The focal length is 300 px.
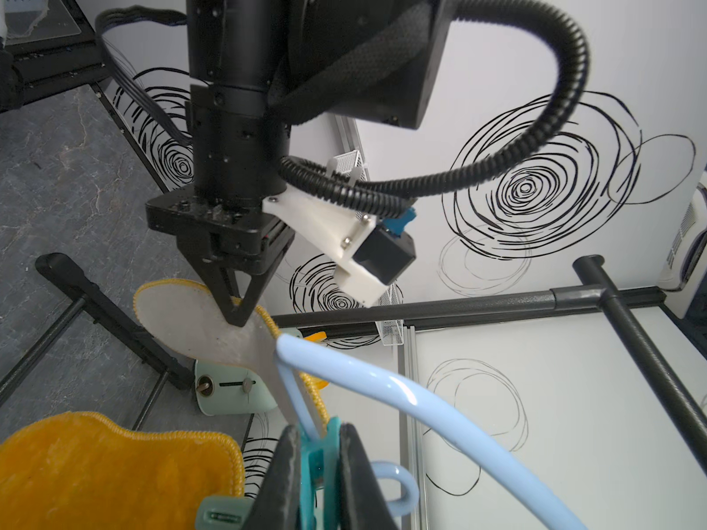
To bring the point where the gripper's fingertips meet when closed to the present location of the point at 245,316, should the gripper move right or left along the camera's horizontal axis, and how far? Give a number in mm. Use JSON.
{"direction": "left", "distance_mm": 71}

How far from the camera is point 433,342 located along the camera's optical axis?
0.815 metres

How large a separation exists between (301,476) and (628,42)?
655 millimetres

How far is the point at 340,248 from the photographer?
17.9cm

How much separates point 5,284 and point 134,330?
16.4cm

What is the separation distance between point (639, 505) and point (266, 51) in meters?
0.754

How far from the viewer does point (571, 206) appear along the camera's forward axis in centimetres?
62.5

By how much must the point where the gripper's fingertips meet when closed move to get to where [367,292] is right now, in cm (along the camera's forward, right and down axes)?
(9.3, 1.9, -3.4)

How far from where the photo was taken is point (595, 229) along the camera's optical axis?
0.654 meters

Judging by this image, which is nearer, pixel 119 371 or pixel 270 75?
pixel 270 75

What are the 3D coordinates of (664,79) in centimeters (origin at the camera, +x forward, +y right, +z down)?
(49.5, 45.3, -25.5)

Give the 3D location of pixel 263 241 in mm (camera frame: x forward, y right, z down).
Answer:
(153, -49, -12)

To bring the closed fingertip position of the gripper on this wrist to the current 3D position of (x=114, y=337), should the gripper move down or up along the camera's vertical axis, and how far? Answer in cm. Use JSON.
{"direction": "down", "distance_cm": 5.6}

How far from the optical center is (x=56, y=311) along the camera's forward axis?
353mm

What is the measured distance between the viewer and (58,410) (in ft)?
1.121

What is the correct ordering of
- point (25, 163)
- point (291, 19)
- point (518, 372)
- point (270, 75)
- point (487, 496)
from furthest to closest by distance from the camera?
point (518, 372)
point (487, 496)
point (25, 163)
point (270, 75)
point (291, 19)

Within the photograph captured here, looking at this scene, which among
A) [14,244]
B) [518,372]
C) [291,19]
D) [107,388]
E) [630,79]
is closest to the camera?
[291,19]

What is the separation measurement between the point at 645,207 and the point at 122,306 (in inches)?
37.40

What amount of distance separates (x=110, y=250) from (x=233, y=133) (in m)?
0.446

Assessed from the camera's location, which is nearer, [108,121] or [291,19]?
[291,19]

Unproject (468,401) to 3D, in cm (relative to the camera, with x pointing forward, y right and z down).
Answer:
(69.0, 24.8, 28.0)

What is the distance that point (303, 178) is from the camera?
136 mm

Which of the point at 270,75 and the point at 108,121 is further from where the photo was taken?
the point at 108,121

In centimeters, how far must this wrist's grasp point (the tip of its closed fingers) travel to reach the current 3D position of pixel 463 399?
68.9

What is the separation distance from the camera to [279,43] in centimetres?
13.5

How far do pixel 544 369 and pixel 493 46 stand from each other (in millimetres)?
597

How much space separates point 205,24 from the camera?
0.125 m
